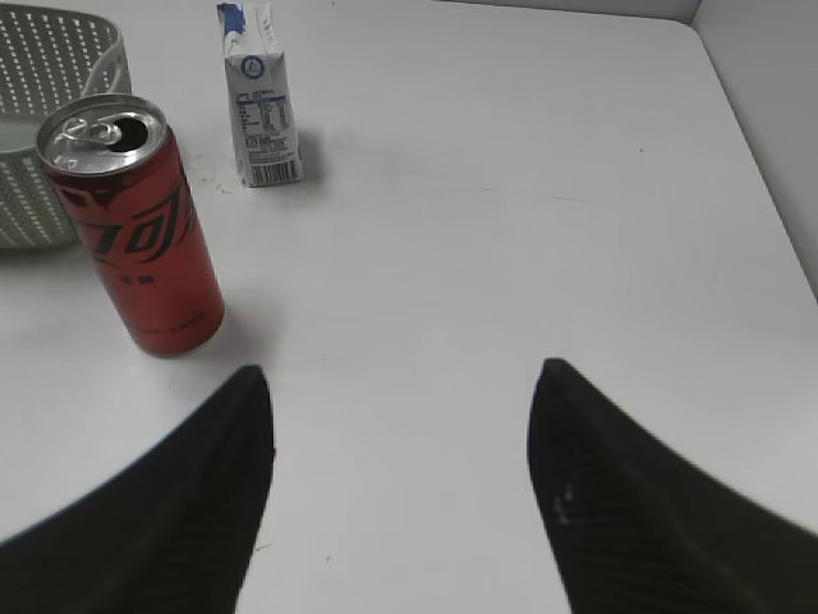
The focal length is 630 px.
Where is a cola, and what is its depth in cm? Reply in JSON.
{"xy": [132, 230], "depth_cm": 28.6}
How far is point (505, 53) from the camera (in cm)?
58.2
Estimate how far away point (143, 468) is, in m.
0.083
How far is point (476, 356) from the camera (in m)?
0.378
